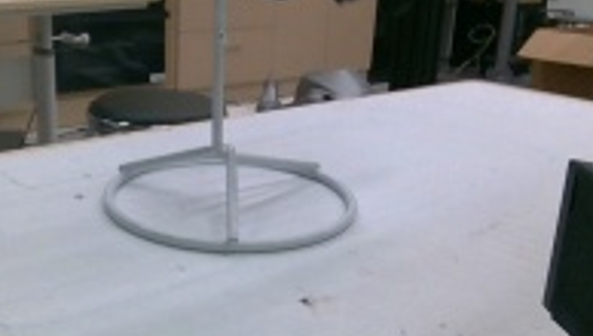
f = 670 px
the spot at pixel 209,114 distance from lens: 143.7 cm.
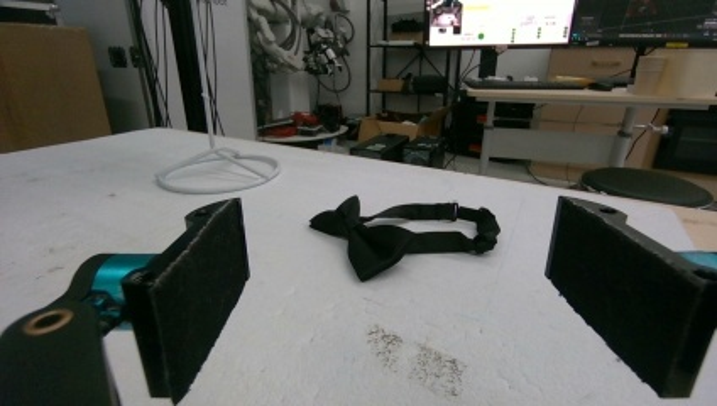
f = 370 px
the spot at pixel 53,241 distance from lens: 28.3 cm.
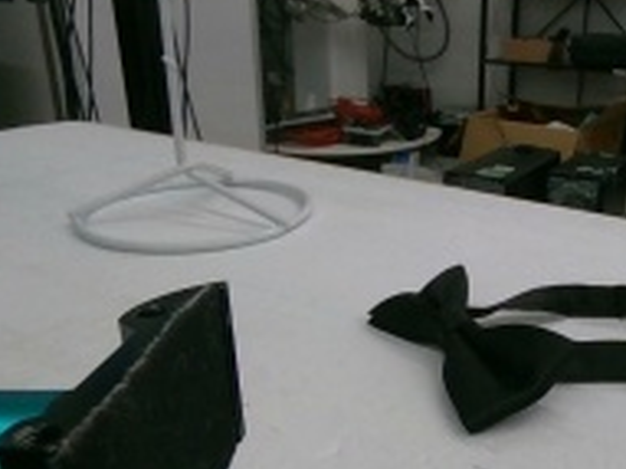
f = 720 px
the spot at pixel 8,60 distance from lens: 244.5 cm.
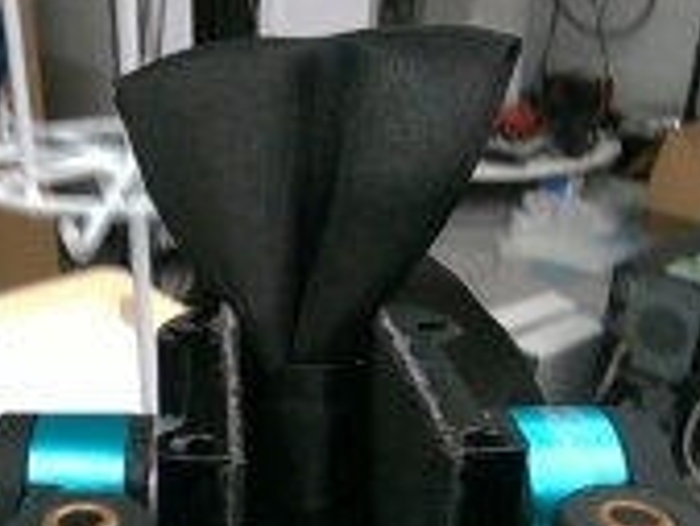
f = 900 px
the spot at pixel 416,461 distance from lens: 8.2 cm.
